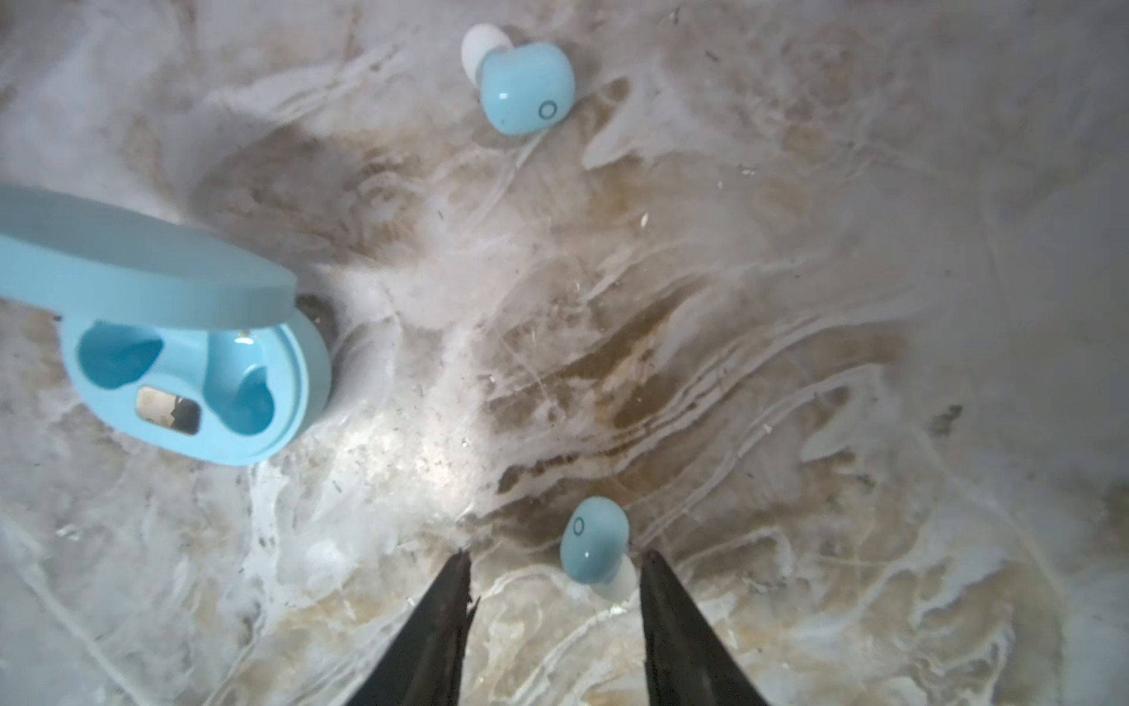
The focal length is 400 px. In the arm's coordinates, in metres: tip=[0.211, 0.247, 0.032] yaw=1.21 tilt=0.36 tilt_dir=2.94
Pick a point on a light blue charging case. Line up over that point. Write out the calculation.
Light blue charging case: at (182, 319)
Going straight down, the gripper lands at: (561, 543)
Offset right in the picture ≈ -0.059 m
Offset up in the picture ≈ 0.058 m
Picture right, in the arm's axes = (cos(yaw), sin(yaw)) = (cos(1.21), sin(1.21)) = (0.353, 0.936)
Picture up, in the arm's axes = (-sin(yaw), cos(yaw)) = (-0.936, 0.353)
Move = offset right × picture right + offset up × picture up = -0.059 × (0.353, 0.936) + 0.058 × (-0.936, 0.353) = (-0.075, -0.035) m
Goal = tip + move = (0.211, 0.247) + (-0.075, -0.035) = (0.136, 0.212) m
Length of the move = √((-0.075)² + (-0.035)²) = 0.083 m
Lined up before the move (within 0.02 m)? 0.083 ≥ 0.02, so no
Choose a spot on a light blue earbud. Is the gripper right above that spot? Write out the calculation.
Light blue earbud: at (527, 79)
Going straight down, the gripper lands at: (561, 543)
Offset right in the picture ≈ -0.008 m
Offset up in the picture ≈ 0.105 m
Picture right, in the arm's axes = (cos(yaw), sin(yaw)) = (cos(1.21), sin(1.21)) = (0.353, 0.936)
Picture up, in the arm's axes = (-sin(yaw), cos(yaw)) = (-0.936, 0.353)
Move = offset right × picture right + offset up × picture up = -0.008 × (0.353, 0.936) + 0.105 × (-0.936, 0.353) = (-0.101, 0.030) m
Goal = tip + move = (0.211, 0.247) + (-0.101, 0.030) = (0.110, 0.277) m
Length of the move = √((-0.101)² + 0.030²) = 0.105 m
Lined up (within 0.02 m)? 0.105 ≥ 0.02, so no
